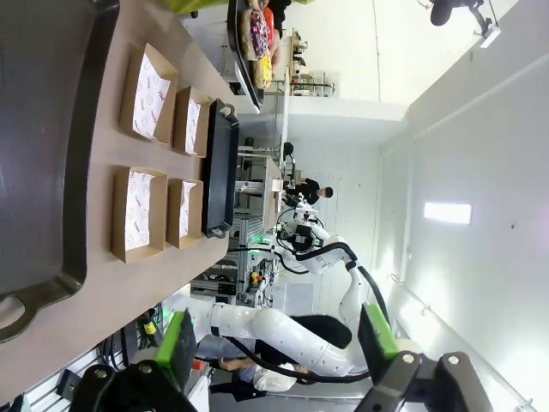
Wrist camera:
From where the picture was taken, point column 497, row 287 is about 180.3 centimetres away.
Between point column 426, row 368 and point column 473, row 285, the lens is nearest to point column 426, row 368.
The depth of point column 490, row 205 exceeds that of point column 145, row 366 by 191.5 centimetres.
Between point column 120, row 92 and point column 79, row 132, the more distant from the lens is point column 120, row 92.
